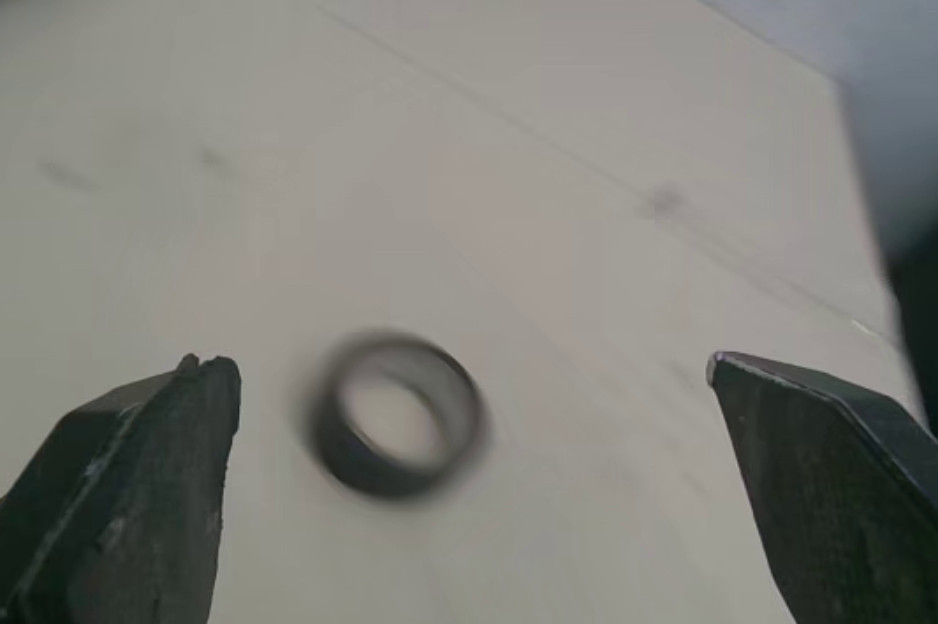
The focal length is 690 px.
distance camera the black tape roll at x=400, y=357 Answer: The black tape roll at x=400, y=357 sits about 8.6 inches away.
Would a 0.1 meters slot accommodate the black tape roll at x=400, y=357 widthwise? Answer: Yes.
